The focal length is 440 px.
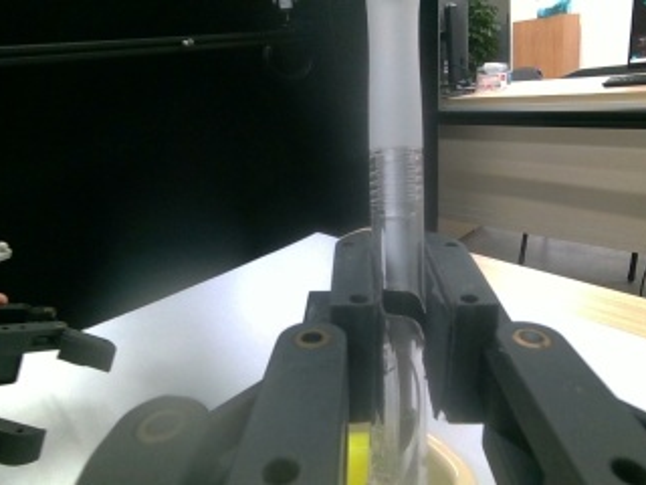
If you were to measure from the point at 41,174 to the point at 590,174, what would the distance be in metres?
1.456

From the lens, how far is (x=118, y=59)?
1.034 metres

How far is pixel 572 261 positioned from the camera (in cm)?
159.9

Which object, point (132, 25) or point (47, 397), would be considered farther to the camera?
point (132, 25)

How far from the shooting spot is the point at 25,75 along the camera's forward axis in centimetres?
95.6

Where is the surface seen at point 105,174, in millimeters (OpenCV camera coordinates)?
(-493, -155, 1042)

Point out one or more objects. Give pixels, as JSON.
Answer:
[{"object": "clear plastic tube", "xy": [394, 152]}]

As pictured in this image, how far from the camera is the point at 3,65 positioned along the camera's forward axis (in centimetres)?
93.1

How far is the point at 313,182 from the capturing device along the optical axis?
1.320 meters

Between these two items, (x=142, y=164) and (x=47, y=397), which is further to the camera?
(x=142, y=164)

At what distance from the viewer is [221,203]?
1.190 meters

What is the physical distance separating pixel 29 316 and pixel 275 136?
0.973 metres

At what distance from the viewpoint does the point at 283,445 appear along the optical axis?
0.161ft

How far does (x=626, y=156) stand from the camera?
1.194 m

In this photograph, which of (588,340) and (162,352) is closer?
(588,340)

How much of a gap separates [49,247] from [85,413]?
758 mm

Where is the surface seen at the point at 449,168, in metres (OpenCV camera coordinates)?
(0.487, -0.283, 1.652)

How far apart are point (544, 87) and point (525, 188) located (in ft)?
1.128
